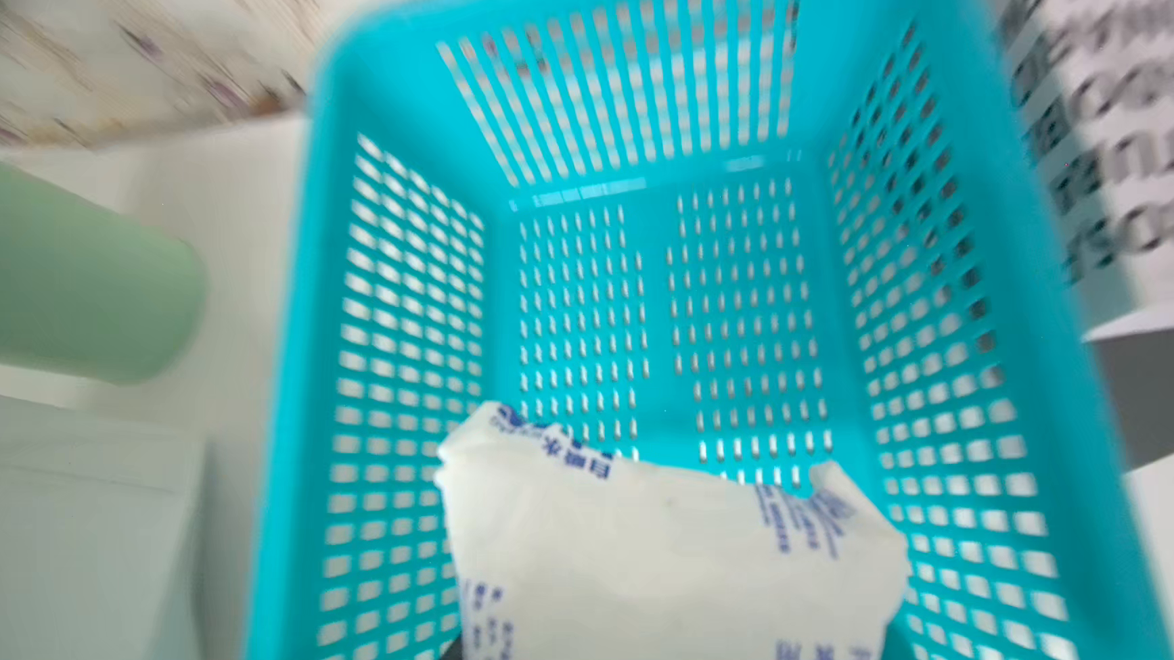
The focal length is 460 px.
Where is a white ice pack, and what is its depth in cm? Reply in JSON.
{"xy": [636, 584], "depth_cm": 6.3}
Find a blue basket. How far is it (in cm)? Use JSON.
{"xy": [676, 215], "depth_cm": 26.9}
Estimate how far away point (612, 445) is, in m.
0.25
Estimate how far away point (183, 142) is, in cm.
35.6
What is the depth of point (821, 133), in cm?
25.1
